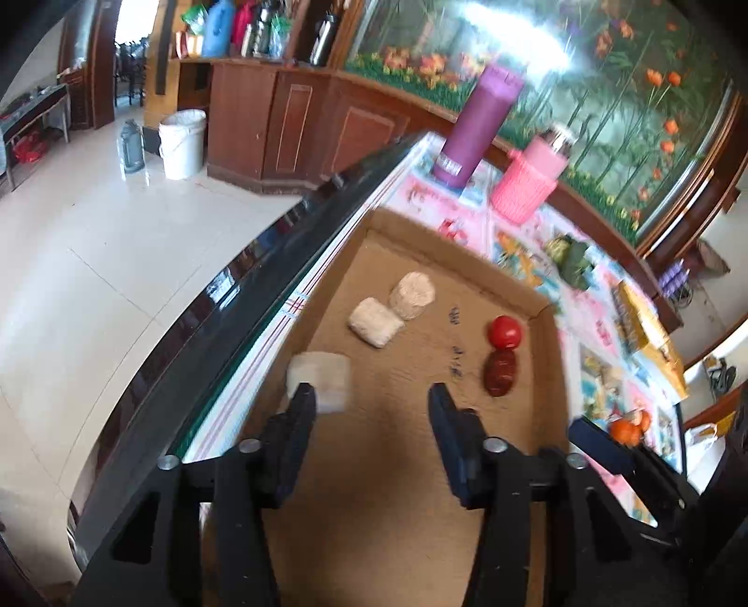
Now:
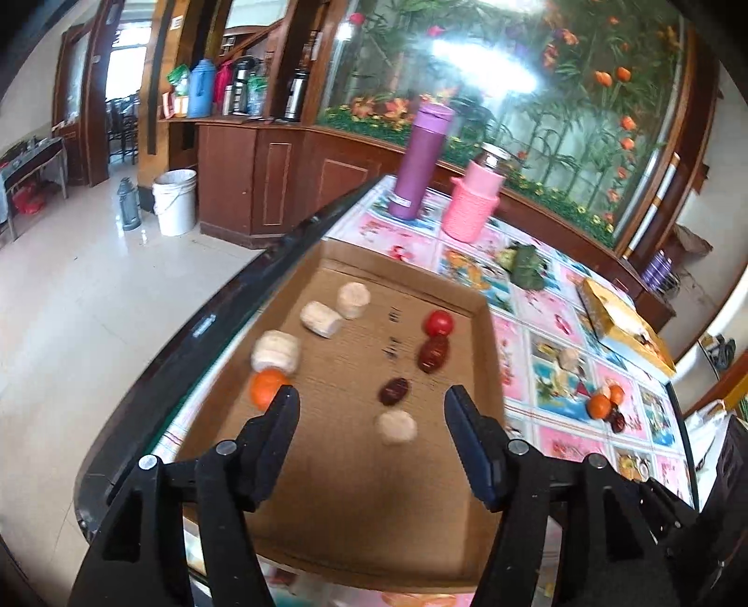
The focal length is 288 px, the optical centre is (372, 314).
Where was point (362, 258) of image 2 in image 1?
[418, 237]
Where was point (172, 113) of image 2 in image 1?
[185, 53]
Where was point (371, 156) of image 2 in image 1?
[400, 110]
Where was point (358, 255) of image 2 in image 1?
[414, 232]
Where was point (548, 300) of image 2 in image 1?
[591, 303]
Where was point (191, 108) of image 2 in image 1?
[206, 47]
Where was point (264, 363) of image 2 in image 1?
hidden
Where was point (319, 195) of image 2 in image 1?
[338, 145]
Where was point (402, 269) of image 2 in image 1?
[465, 257]
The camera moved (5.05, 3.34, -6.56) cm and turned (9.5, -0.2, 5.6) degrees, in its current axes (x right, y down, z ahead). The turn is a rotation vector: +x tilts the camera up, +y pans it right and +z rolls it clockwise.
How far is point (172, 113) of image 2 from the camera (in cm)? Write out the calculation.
Same point in image 1: (185, 53)
Lens distortion: too large to triangulate
Depth: about 108.1 cm
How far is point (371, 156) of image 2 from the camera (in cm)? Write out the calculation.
Same point in image 1: (400, 110)
Lens distortion: too large to triangulate
Depth: about 121.0 cm
